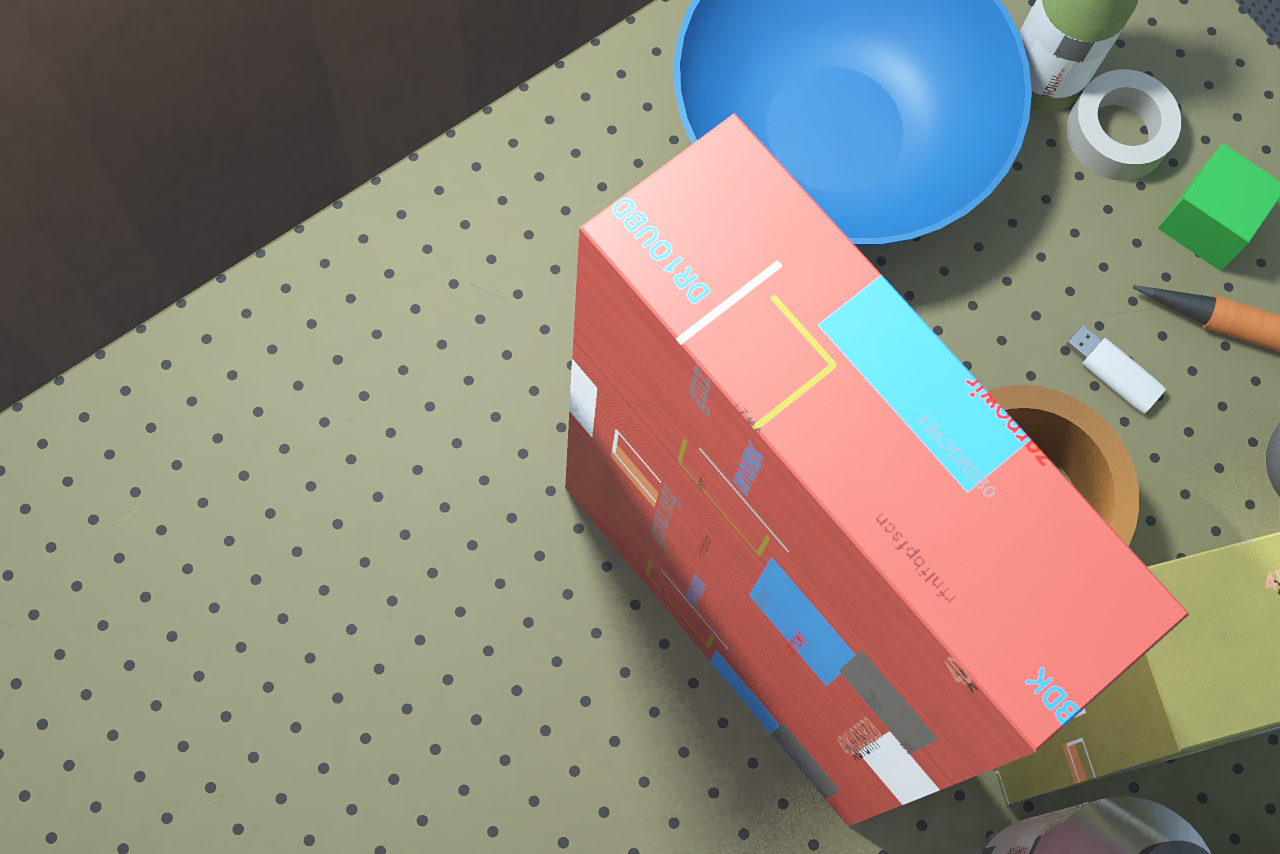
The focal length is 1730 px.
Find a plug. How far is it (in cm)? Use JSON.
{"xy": [1116, 369], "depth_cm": 82.8}
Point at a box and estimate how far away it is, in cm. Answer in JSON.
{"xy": [833, 490], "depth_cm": 49.4}
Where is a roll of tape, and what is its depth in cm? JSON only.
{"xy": [1132, 97], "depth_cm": 86.8}
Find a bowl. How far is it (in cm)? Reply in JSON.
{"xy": [865, 101], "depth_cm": 86.6}
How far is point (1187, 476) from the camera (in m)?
0.823
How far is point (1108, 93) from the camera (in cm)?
86.0
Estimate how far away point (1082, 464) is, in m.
0.798
